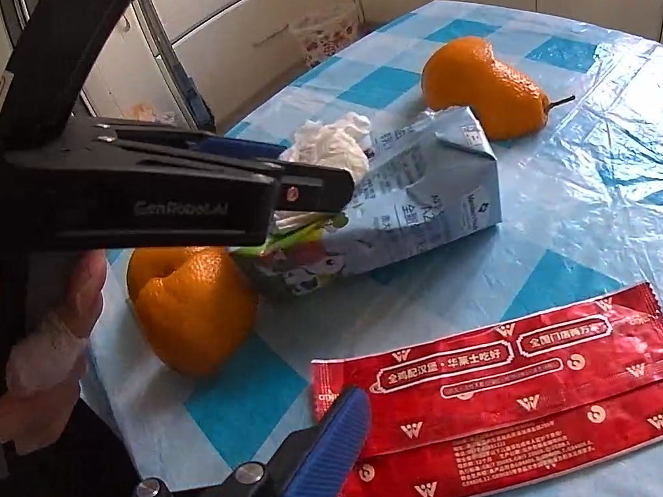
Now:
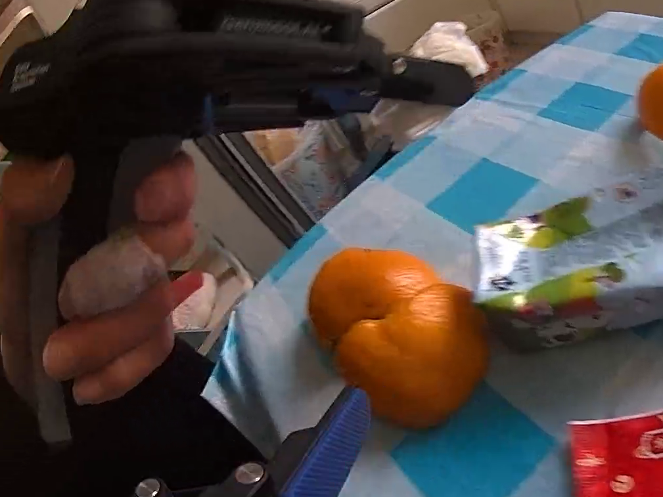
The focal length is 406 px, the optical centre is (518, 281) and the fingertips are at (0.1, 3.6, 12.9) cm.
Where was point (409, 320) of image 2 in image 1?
[187, 275]
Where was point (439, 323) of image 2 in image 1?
[210, 277]
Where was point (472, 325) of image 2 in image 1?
[240, 281]
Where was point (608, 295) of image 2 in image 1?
[331, 238]
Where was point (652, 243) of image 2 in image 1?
[380, 194]
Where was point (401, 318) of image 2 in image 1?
[182, 273]
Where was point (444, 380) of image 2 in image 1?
[214, 329]
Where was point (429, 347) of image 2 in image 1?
[200, 298]
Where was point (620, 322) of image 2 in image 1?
[353, 266]
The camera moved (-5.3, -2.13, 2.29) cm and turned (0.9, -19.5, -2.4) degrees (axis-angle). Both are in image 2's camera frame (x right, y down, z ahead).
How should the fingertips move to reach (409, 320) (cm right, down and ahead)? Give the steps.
Match in image 1: (187, 275)
Lens distortion: too large to triangulate
Estimated depth: about 15.9 cm
Right of the camera: about -4.4 cm
Down from the camera: about 1.6 cm
From the fingertips = (right, down, depth) - fingertips = (-4.4, 1.6, 15.9) - (0.1, 3.6, 12.9) = (-4.5, -2.0, 3.0) cm
Would the fingertips close on that exact spot? no
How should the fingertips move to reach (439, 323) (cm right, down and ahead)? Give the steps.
Match in image 1: (210, 277)
Lens distortion: too large to triangulate
Estimated depth: about 16.3 cm
Right of the camera = (x - centre x) * depth / focal length = (439 - 518) * 16.3 / 406 = -3.2 cm
Down from the camera = (y - centre y) * depth / focal length = (323 - 281) * 16.3 / 406 = 1.7 cm
From the fingertips = (right, down, depth) - fingertips = (-3.2, 1.7, 16.3) - (0.1, 3.6, 12.9) = (-3.3, -1.9, 3.4) cm
Would the fingertips close on that exact spot? no
